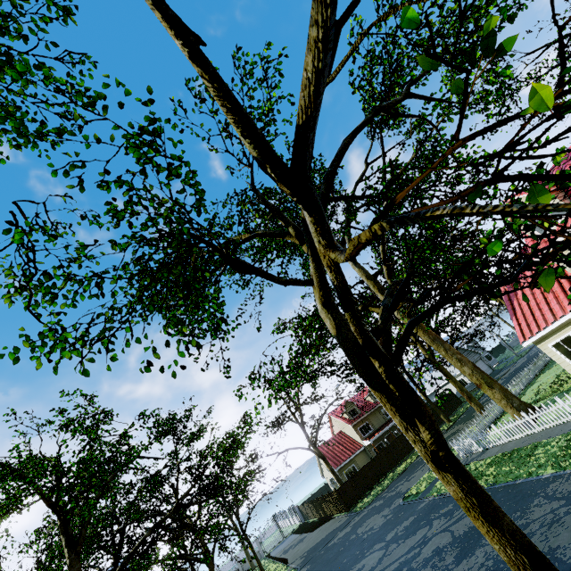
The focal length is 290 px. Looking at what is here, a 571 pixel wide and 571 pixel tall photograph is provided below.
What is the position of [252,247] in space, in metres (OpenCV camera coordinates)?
(-2.69, -3.05, 22.95)

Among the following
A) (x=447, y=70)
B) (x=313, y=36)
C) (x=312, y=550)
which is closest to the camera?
(x=313, y=36)

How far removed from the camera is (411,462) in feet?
99.3

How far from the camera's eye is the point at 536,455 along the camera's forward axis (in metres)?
13.0

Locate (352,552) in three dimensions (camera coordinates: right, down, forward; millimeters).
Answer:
(4372, 17344, 18531)

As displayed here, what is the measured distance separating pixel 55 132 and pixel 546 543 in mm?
14865

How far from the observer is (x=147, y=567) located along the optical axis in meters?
12.7

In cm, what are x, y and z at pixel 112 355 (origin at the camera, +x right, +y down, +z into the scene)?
(-217, 88, 358)

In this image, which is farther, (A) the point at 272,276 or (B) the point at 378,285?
(B) the point at 378,285

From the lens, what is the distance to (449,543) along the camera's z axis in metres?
11.8

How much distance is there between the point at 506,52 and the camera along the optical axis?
137 cm

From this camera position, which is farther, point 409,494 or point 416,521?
point 409,494

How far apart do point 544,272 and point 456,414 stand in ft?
145

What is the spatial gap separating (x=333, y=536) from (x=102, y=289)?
3132 centimetres

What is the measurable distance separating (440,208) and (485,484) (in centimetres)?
1895

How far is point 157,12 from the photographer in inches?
51.7

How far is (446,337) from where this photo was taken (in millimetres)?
64000

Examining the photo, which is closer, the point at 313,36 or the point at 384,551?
the point at 313,36

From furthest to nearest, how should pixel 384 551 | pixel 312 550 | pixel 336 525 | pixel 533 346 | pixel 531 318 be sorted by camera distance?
pixel 533 346 > pixel 336 525 > pixel 312 550 > pixel 531 318 > pixel 384 551

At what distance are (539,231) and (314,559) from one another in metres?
28.5

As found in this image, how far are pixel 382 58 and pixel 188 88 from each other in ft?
41.5

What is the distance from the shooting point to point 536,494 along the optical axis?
421 inches

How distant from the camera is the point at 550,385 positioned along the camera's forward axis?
20.2 meters
